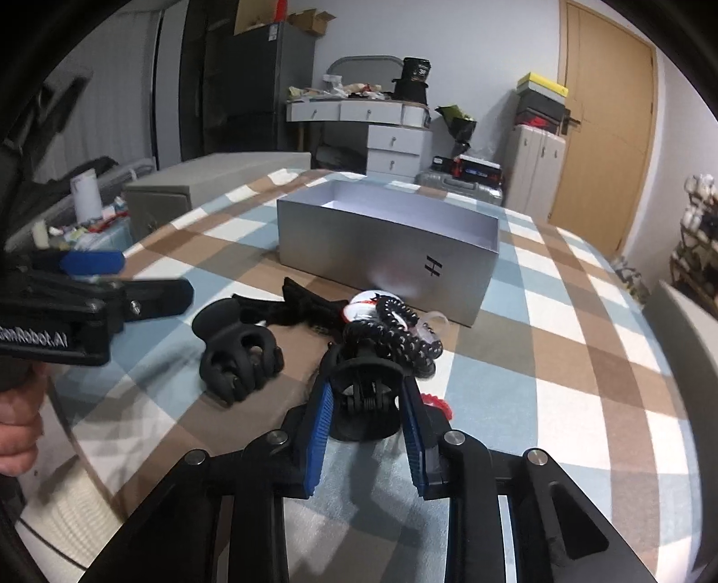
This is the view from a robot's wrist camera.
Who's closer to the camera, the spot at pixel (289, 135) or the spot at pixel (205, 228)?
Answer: It looks like the spot at pixel (205, 228) is nearer.
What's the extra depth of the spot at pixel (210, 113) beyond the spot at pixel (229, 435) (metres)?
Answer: Close to 1.676 m.
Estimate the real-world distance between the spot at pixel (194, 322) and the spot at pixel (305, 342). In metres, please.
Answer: My estimate is 0.074 m.
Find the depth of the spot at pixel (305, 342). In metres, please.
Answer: 0.178 m or so.
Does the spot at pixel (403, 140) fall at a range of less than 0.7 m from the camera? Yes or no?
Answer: No
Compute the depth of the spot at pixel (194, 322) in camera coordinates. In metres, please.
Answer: It's 0.132 m away.
